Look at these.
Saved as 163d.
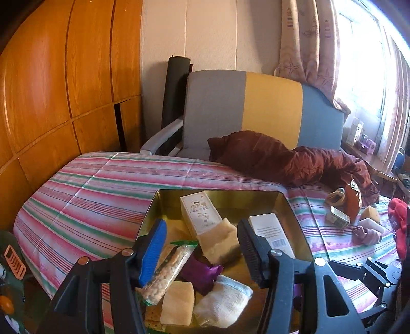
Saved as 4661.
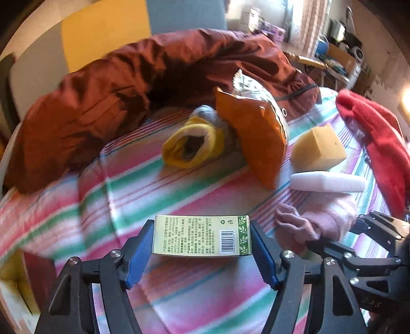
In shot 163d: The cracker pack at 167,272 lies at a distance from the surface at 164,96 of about 113.8 cm.
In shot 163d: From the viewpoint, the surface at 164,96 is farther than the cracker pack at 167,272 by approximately 85.3 cm.
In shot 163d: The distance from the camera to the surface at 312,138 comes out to 81.2 cm.
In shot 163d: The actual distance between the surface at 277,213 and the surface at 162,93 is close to 127.9 cm.
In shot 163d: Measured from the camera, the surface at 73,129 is 62.0 cm away.
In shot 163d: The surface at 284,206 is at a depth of 29.9 cm.
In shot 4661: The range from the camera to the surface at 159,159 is 17.6 cm.
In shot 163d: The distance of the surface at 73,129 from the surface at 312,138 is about 143.4 cm.
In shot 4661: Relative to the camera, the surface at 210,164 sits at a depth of 17.6 cm.
